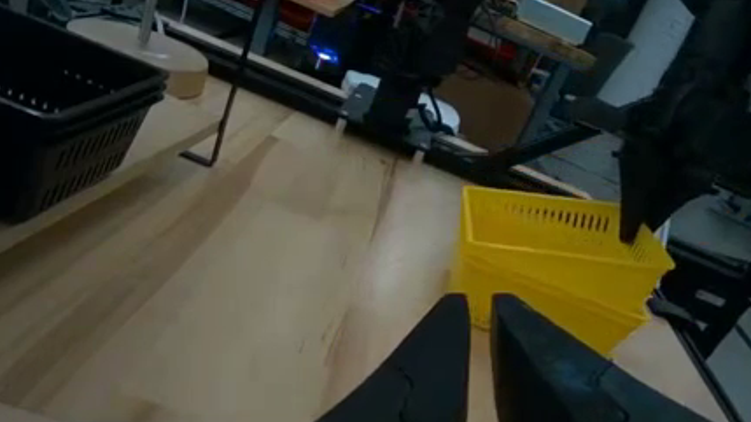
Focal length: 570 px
The lateral and vertical move bringing the gripper in line with the basket located at 30,118 is 18 cm left and 2 cm up.
The forward offset of the basket located at 30,118 from the gripper's fingertips along the gripper's pointing direction is 14 cm.
